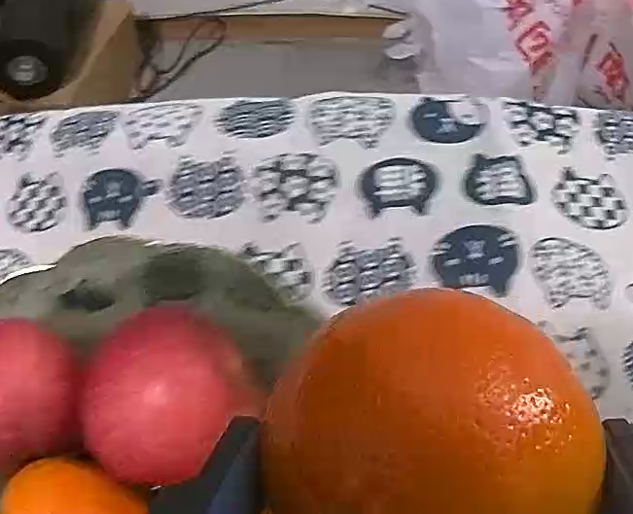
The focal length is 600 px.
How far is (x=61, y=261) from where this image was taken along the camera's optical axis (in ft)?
0.843

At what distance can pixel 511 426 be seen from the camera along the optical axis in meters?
0.086

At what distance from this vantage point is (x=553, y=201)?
0.277 metres

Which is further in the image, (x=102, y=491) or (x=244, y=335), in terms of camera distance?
(x=244, y=335)

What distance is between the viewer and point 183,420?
0.649ft

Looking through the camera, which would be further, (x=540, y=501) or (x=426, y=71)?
(x=426, y=71)

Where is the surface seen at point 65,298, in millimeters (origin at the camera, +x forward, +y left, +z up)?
(256, 116, -18)

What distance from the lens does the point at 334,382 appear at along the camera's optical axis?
9.5cm

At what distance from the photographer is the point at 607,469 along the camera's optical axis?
94 mm

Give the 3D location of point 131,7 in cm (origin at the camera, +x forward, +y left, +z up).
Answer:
(84.0, 29.9, 38.1)

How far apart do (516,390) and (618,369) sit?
185mm

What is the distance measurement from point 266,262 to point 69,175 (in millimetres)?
130

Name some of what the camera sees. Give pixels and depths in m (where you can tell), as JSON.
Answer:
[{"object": "wooden box", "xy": [110, 50], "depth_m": 0.802}, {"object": "glass fruit bowl", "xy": [158, 277]}]

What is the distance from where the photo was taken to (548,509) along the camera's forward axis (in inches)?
3.33

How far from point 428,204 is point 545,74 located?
49.5 cm

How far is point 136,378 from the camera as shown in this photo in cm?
20.0

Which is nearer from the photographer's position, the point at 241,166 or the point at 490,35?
the point at 241,166

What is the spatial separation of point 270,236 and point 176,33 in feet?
2.402
